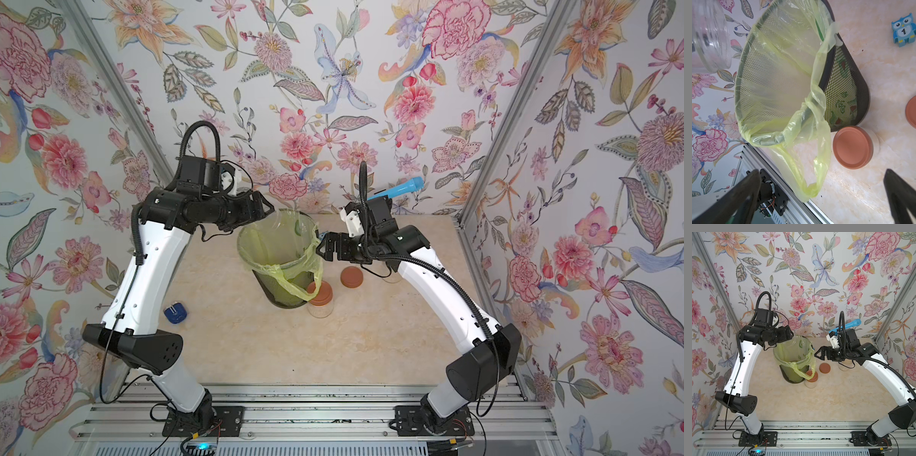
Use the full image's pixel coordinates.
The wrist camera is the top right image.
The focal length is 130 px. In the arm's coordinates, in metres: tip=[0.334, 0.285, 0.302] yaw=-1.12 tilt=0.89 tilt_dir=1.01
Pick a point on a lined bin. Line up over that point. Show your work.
Lined bin: pixel (850, 81)
Where the gripper would land: (882, 153)
Gap right in the image: about -0.016 m
Gap up in the image: about 0.127 m
Image right, in the arm's axes = (cos(yaw), sin(yaw)) = (cos(-1.12), sin(-1.12)) = (0.436, -0.900)
Image up, in the arm's axes = (-sin(yaw), cos(yaw)) = (0.900, 0.436)
Move = gap right * image right + gap up * image up = -0.016 * (0.436, -0.900) + 0.127 * (0.900, 0.436) = (0.107, 0.070) m
New position = tip + move = (0.334, 0.285) + (0.107, 0.070) = (0.441, 0.355) m
Length of the move = sqrt(0.107^2 + 0.070^2) = 0.128 m
Already lined up (within 0.02 m)? 0.128 >= 0.02, so no
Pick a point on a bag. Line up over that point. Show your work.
Bag: pixel (817, 116)
Where the gripper would land: (882, 153)
Gap right in the image: about -0.016 m
Gap up in the image: about 0.050 m
Image right, in the arm's axes = (cos(yaw), sin(yaw)) = (cos(-1.12), sin(-1.12)) = (0.436, -0.900)
Image up, in the arm's axes = (-sin(yaw), cos(yaw)) = (0.900, 0.436)
Move = gap right * image right + gap up * image up = -0.016 * (0.436, -0.900) + 0.050 * (0.900, 0.436) = (0.038, 0.036) m
New position = tip + move = (0.334, 0.285) + (0.038, 0.036) = (0.372, 0.321) m
Length of the move = sqrt(0.038^2 + 0.036^2) = 0.052 m
Already lined up (within 0.02 m)? 0.052 >= 0.02, so no
